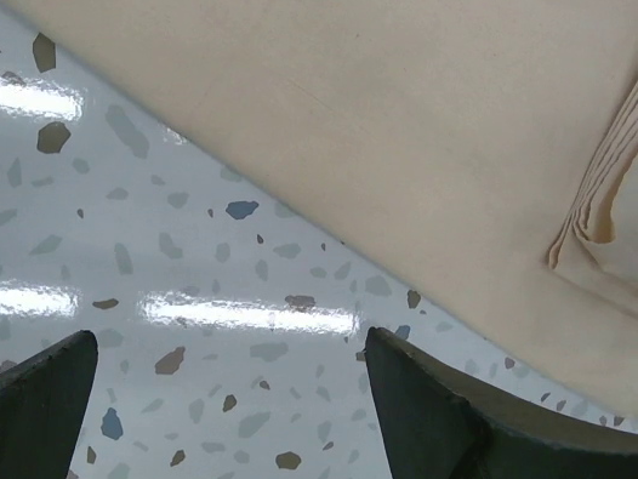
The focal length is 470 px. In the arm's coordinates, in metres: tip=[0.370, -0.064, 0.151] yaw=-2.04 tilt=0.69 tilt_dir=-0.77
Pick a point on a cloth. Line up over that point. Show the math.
Cloth: pixel (423, 106)
Spot straight below the gripper: (185, 254)
Error right in the picture ≈ 0.148 m
Error up in the picture ≈ 0.089 m
Picture right, in the arm's axes = (cos(yaw), sin(yaw)) = (cos(-2.04), sin(-2.04)) = (-0.452, -0.892)
Picture up, in the arm's axes = (-sin(yaw), cos(yaw)) = (0.892, -0.452)
Move = error right × picture right + error up × picture up = 0.148 × (-0.452, -0.892) + 0.089 × (0.892, -0.452) = (0.012, -0.172) m
Target = tip + move = (0.370, -0.064) + (0.012, -0.172) = (0.382, -0.236) m
Length of the move = √(0.012² + (-0.172)²) = 0.172 m
Lined up before the move (within 0.02 m)? 0.172 ≥ 0.02, so no
